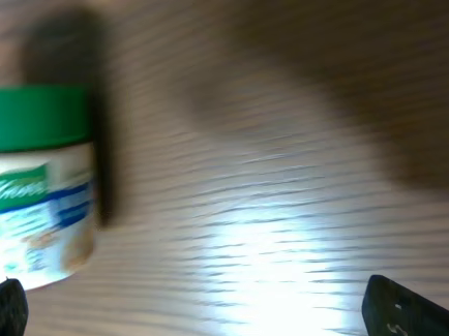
The arm's lateral step to align the jaws with the jar at (7,135) is 68 mm left.
From the wrist cam's viewpoint, getting the tool on the jar at (7,135) means going up.
Ignoring sideways offset, the jar at (7,135) is ahead of the fingertips along the gripper's axis by 48 mm.
